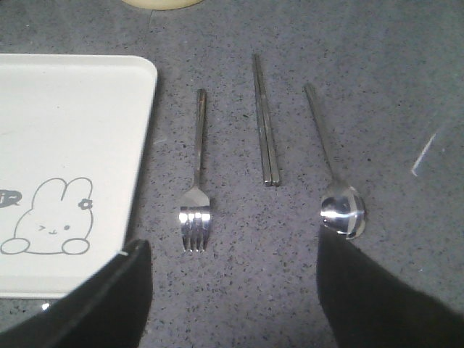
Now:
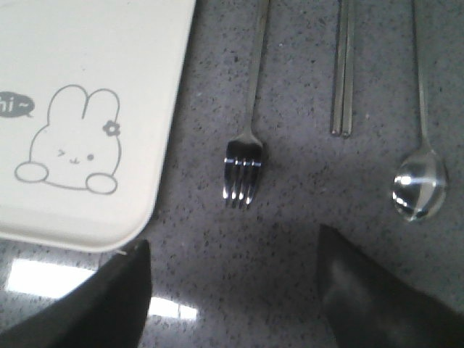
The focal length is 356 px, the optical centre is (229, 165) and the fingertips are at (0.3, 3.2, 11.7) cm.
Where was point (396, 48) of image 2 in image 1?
[303, 125]
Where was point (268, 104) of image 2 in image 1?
[213, 171]
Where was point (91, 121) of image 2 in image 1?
[68, 201]
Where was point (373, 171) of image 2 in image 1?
[303, 206]
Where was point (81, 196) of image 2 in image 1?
[57, 259]
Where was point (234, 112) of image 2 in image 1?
[186, 180]
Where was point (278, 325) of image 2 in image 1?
[244, 346]
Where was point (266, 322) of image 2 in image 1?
[232, 344]
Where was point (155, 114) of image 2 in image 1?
[121, 189]
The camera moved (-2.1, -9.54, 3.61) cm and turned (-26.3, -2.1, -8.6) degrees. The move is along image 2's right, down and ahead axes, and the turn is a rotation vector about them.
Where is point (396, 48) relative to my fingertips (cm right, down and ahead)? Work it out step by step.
Match in image 1: (303, 125)
Lens distortion: small
With the camera's turn undone = (303, 125) rotated by (26.3, 2.1, 8.6) degrees = (351, -48)
Shift in y = -48 - 48 = -96 px
Pixels from centre = -48 - 165 = -213 px
Depth = (focal length × move down - pixels from centre × move ahead) / shift = (356 × (-9.54) - (-213) × 3.61) / (-96) = (-3396.24 - (-768.93)) / (-96) = -2627.31 / (-96) = 27.4 cm
Right of the camera ≈ 12.7 cm
Down from the camera ≈ -8.9 cm
From the fingertips = (right, down, depth) - fingertips = (12.7, -8.9, 27.4) - (0.3, 3.2, 11.7) = (12.4, -12.1, 15.7) cm
Between the fingers? no
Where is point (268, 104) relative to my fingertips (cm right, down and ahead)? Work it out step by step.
Match in image 1: (213, 171)
Lens distortion: small
With the camera's turn undone = (213, 171) rotated by (26.3, 2.1, 8.6) degrees = (238, -5)
Shift in y = -5 - 104 = -109 px
Pixels from centre = -5 - 165 = -170 px
Depth = (focal length × move down - pixels from centre × move ahead) / shift = (356 × (-9.54) - (-170) × 3.61) / (-109) = (-3396.24 - (-613.7)) / (-109) = -2782.54 / (-109) = 25.5 cm
Right of the camera = (x - centre x) × depth / focal length = (268 - 229) × 25.5 / 356 = 2.8 cm
Down from the camera = (y - centre y) × depth / focal length = (104 - 165) × 25.5 / 356 = -4.4 cm
From the fingertips = (right, down, depth) - fingertips = (2.8, -4.4, 25.5) - (0.3, 3.2, 11.7) = (2.5, -7.6, 13.8) cm
Between the fingers? no
